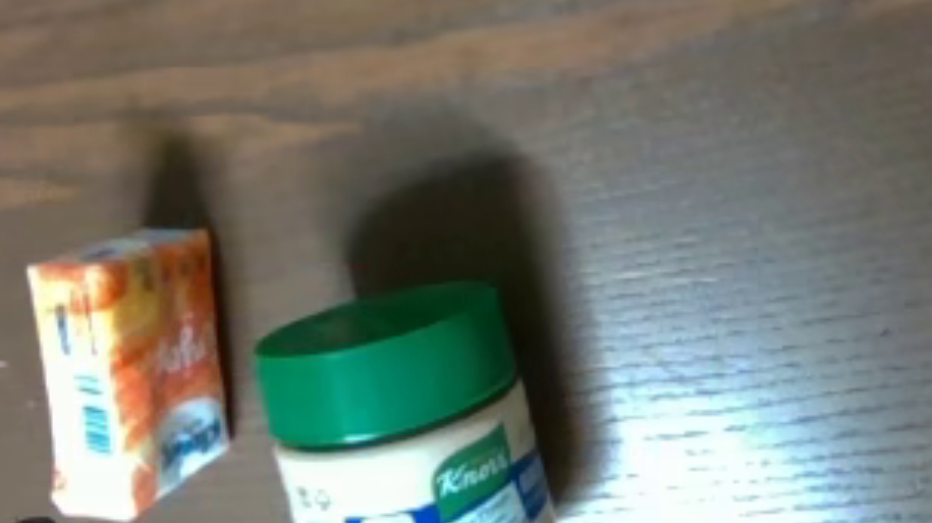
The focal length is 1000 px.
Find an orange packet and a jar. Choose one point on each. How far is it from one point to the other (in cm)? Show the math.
Orange packet: pixel (123, 298), depth ≈ 27.5 cm
Jar: pixel (395, 405), depth ≈ 23.1 cm
Offset across the image ≈ 8.5 cm
Depth offset = 27.5 - 23.1 = 4.4 cm
Straight-line distance = sqrt(offset across the image^2 + depth offset^2) = sqrt(8.5^2 + 4.4^2) = 9.6 cm
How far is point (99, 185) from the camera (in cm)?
31.6
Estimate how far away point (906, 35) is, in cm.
24.1
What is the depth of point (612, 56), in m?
0.26
